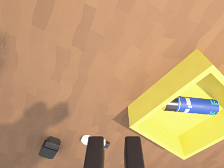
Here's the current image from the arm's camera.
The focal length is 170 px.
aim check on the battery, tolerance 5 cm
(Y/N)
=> N
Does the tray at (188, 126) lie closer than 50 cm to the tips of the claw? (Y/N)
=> Y
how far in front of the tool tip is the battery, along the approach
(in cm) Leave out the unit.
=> 9.4
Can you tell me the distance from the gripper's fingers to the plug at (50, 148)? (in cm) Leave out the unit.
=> 21.0
